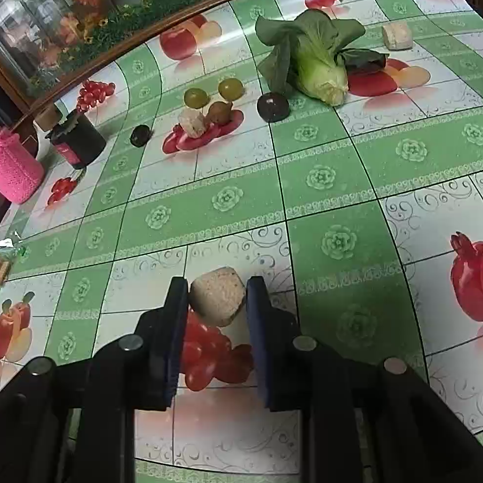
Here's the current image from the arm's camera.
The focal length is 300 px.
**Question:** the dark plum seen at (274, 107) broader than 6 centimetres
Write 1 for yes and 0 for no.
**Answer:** 0

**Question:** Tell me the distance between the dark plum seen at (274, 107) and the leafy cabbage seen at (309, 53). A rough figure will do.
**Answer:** Going straight from the dark plum seen at (274, 107) to the leafy cabbage seen at (309, 53) covers 6 centimetres.

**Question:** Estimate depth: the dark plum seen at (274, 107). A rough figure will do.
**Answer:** Seen from the camera, the dark plum seen at (274, 107) lies at a depth of 24 centimetres.

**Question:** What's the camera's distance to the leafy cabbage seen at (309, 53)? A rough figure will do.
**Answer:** The range from the camera to the leafy cabbage seen at (309, 53) is 22 centimetres.

